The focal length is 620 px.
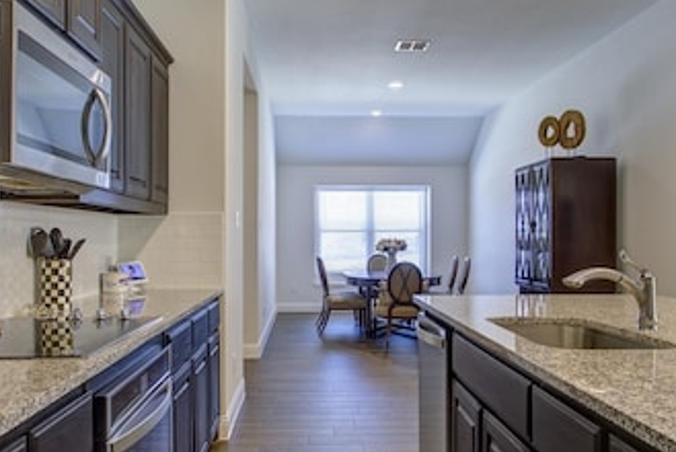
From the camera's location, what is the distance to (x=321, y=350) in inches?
244

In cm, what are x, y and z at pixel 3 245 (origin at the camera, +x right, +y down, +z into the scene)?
(-122, 7, 222)

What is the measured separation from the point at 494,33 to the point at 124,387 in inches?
180

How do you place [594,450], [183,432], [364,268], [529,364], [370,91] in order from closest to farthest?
1. [594,450]
2. [529,364]
3. [183,432]
4. [370,91]
5. [364,268]

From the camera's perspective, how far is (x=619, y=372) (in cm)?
127

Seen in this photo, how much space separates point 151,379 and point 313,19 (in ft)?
11.9

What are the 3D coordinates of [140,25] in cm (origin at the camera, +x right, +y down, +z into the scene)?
(-95, -96, 296)

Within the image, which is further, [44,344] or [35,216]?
[35,216]

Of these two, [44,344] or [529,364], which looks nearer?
[529,364]

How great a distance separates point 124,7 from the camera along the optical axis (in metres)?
2.70

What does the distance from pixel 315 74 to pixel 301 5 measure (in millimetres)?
1978

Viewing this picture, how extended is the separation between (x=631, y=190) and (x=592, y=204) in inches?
11.8

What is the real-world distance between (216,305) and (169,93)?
4.15 feet

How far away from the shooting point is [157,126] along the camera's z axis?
10.8 feet

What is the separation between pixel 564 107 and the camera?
6241 millimetres

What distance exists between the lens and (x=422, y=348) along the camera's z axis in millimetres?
2670

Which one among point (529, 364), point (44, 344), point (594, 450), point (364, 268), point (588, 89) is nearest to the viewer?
point (594, 450)

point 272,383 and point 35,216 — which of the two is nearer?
point 35,216

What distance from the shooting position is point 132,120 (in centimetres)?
285

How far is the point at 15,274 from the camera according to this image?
7.55 feet

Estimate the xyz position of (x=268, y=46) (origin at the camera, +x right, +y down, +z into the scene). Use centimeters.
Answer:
(-63, -160, 553)

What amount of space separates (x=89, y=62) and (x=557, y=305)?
6.56ft

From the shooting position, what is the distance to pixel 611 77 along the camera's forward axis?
529 centimetres
